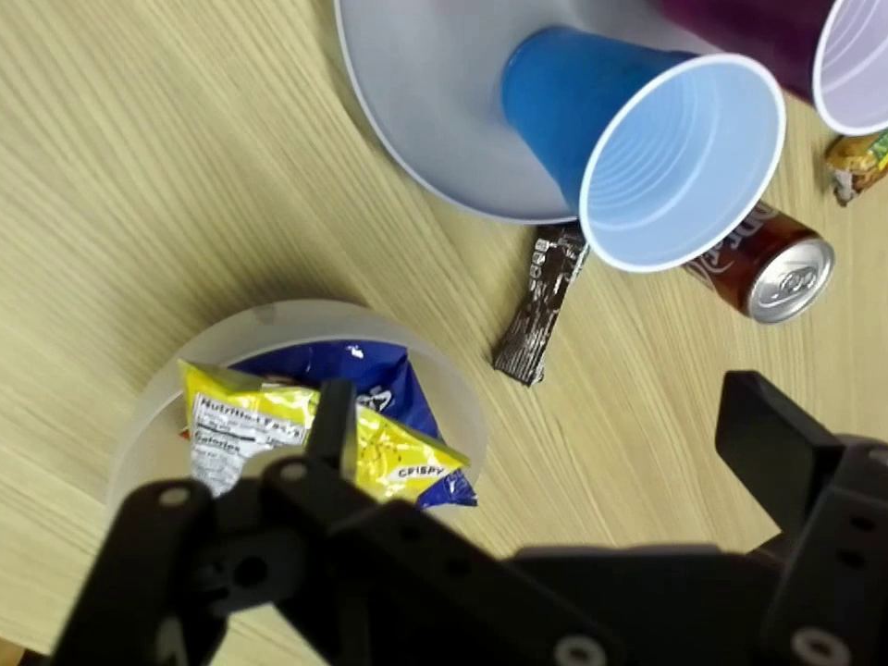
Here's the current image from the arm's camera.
one word, left or right: which side of the cup is the grey plate at (427, 47) on in the picture? -> Left.
Do you think the cup is too wide for the gripper fingers if they open to 5 centimetres? -> Yes.
